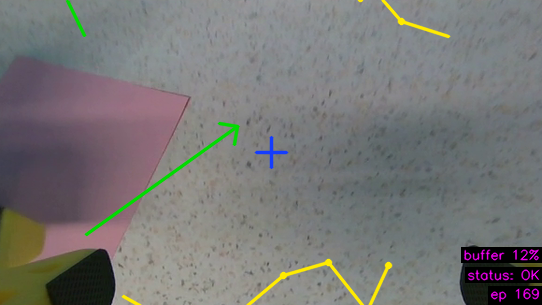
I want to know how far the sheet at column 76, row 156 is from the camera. approx. 10.8 inches
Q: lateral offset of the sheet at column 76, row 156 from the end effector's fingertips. 6.2 inches left
